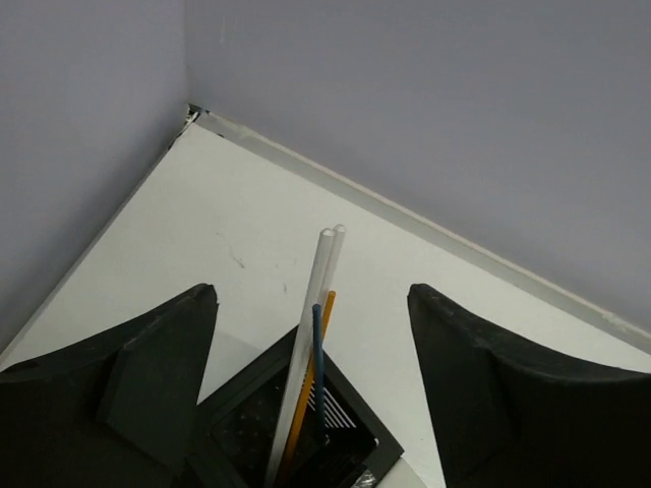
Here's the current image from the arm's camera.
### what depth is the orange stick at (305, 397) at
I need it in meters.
0.26 m

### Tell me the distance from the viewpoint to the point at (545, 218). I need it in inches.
18 in

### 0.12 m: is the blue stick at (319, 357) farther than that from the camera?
yes

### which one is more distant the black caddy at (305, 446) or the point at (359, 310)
the point at (359, 310)

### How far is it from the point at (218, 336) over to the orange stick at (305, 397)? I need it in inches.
6 in

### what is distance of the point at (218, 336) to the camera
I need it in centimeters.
37 cm

